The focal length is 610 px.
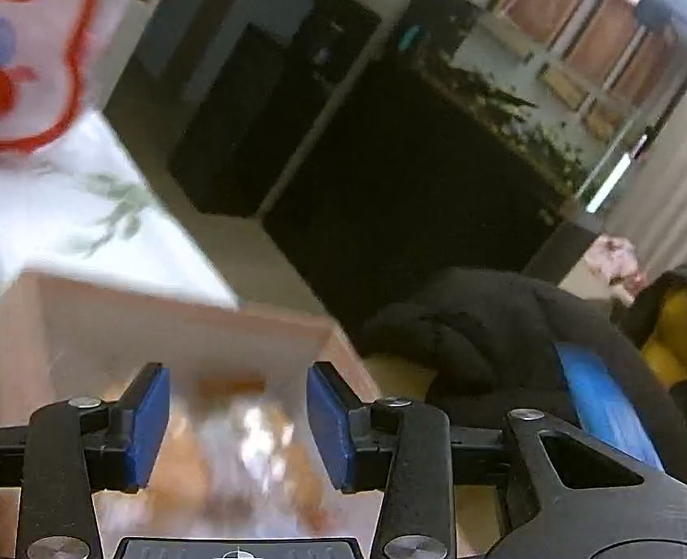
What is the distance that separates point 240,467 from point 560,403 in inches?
15.97

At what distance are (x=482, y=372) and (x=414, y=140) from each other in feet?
5.121

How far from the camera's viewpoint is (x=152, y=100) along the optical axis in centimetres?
278.0

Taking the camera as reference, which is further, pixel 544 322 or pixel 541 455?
pixel 544 322

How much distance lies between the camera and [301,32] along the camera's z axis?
2243 millimetres

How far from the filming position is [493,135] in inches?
74.35

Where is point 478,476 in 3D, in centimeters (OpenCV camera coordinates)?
(2.4, 3.4, 9.9)

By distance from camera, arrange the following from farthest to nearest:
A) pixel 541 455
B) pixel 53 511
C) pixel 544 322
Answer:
pixel 544 322
pixel 541 455
pixel 53 511

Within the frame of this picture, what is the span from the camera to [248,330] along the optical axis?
331mm

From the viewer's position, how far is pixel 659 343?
6.144ft

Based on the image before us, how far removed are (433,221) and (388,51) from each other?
2.159ft

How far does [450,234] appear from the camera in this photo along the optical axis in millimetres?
1974

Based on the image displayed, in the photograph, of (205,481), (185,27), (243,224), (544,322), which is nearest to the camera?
(205,481)

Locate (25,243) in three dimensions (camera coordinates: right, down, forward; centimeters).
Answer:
(-19.8, -2.1, 34.3)

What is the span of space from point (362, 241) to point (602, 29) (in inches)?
72.49

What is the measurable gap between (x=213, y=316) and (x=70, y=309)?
0.256ft

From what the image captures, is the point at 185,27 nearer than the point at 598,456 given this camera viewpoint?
No

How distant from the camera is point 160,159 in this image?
237.3cm

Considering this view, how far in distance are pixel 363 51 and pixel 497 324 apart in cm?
173.5

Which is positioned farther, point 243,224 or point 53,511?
point 243,224

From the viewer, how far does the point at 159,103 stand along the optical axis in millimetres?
2793

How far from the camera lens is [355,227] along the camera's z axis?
2210 millimetres

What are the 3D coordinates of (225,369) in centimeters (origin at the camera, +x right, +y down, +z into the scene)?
(-6.6, 5.1, 33.5)
